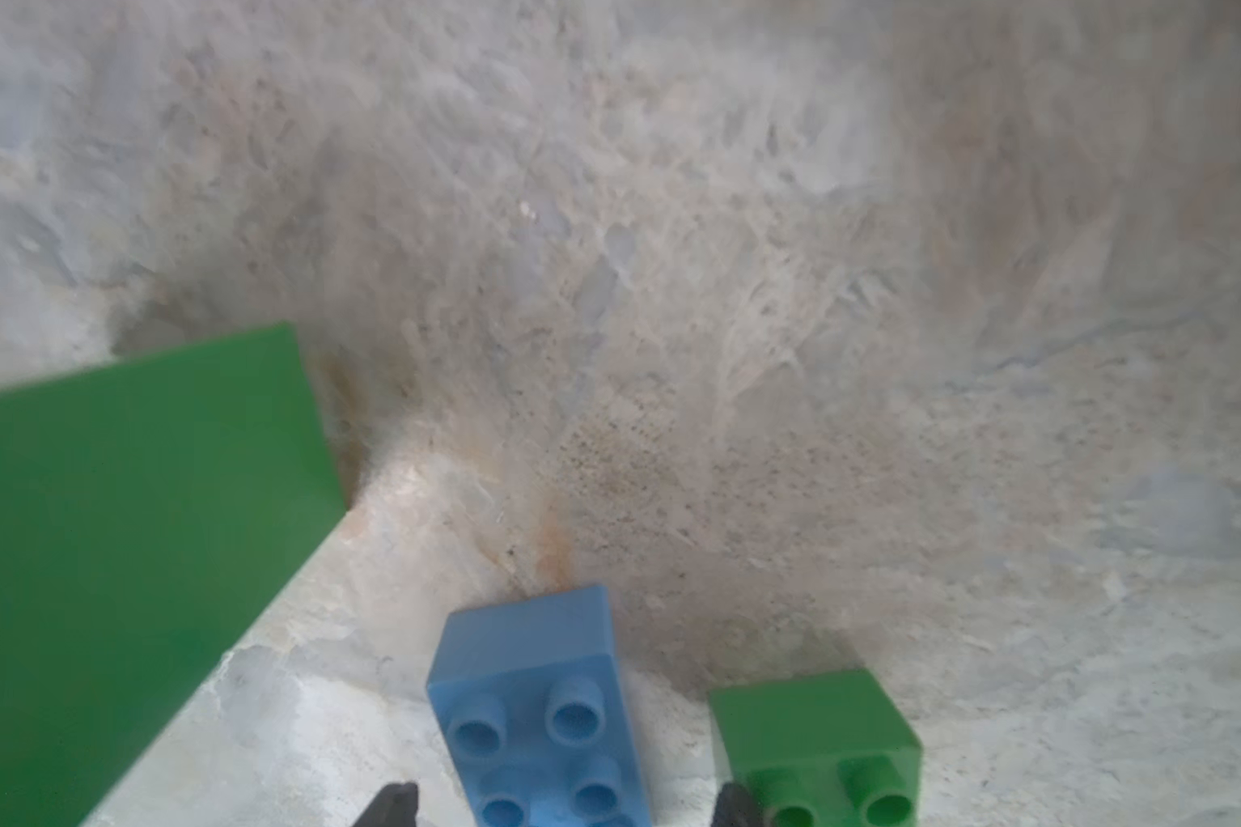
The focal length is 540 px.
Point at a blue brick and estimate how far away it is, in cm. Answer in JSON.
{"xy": [526, 674], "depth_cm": 8.6}
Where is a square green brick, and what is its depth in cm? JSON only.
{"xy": [822, 748], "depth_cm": 9.4}
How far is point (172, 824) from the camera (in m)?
0.13
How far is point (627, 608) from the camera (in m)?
0.10
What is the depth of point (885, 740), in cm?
9.3
